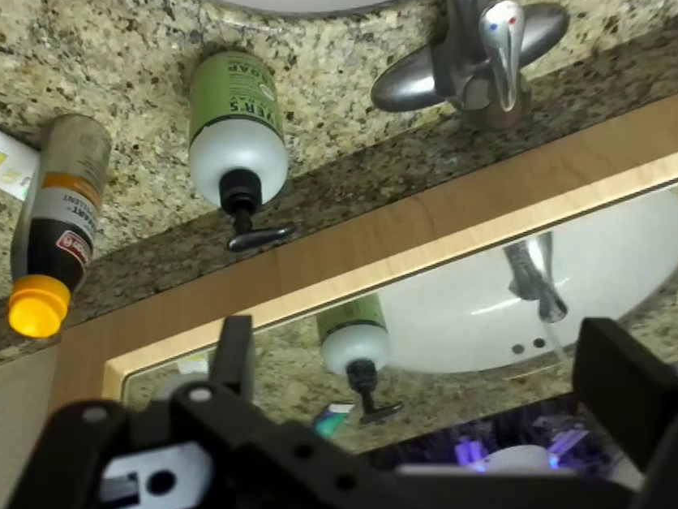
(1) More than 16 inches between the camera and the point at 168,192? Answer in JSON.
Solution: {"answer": true}
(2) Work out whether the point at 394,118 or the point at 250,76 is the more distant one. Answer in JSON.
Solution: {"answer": "point at 394,118"}
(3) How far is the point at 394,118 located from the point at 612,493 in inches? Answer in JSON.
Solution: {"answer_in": 17.9}
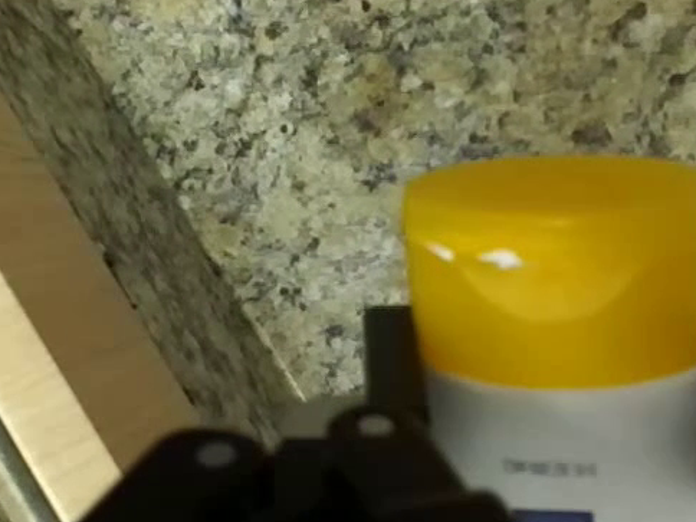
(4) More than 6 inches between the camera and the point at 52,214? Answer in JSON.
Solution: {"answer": true}
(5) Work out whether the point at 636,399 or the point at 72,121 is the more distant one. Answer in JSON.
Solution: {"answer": "point at 72,121"}
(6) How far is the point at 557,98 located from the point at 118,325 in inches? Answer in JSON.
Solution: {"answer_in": 6.2}
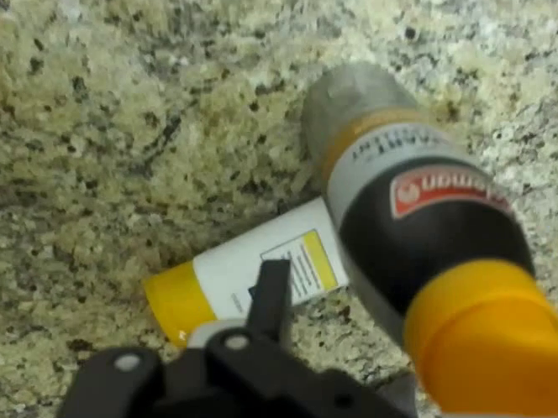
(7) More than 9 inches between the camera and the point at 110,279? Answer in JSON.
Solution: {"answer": true}
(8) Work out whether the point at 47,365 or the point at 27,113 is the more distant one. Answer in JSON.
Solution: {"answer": "point at 47,365"}
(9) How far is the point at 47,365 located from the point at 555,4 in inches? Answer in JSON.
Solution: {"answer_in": 12.4}
